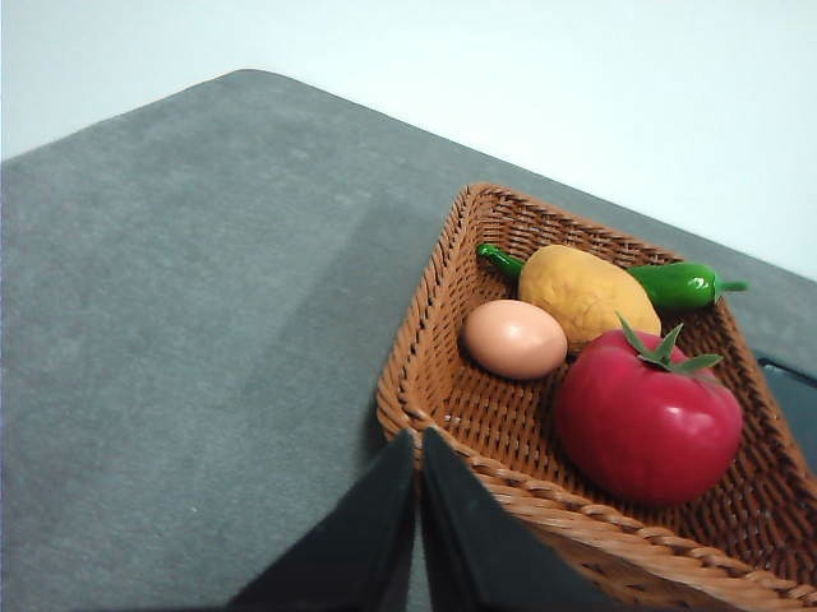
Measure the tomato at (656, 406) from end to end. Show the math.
Actual size ≈ 7.5 cm
Endpoints: (598, 485), (694, 357)
Size in the image = √((694 - 598)² + (485 - 357)²) = 160 px
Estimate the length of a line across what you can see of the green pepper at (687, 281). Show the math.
Actual size ≈ 3.2 cm
Endpoints: (687, 263), (687, 310)
Size in the image = 310 - 263 = 47 px
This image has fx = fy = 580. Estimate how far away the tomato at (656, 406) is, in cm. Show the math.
Depth = focal length · actual size / size in the image = 580 · 7.5 / 160 = 27.2 cm
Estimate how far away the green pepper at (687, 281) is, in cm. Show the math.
Depth = focal length · actual size / size in the image = 580 · 3.2 / 47 = 39.5 cm
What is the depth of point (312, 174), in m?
0.498
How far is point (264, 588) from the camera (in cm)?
7.0
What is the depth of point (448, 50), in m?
0.648
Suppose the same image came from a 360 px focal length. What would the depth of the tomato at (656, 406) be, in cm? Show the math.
Depth = focal length · actual size / size in the image = 360 · 7.5 / 160 = 16.9 cm
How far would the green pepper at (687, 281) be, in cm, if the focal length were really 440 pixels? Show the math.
Depth = focal length · actual size / size in the image = 440 · 3.2 / 47 = 30.0 cm
